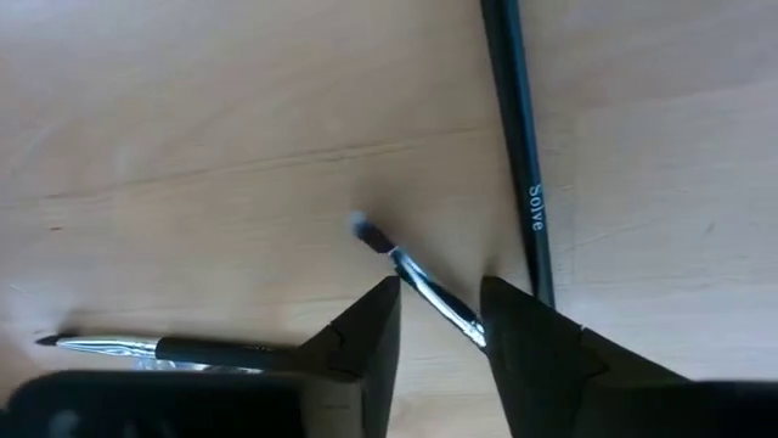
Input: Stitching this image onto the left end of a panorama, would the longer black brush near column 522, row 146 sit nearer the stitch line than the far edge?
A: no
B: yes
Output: B: yes
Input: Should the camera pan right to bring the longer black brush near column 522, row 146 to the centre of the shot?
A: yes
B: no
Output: A: yes
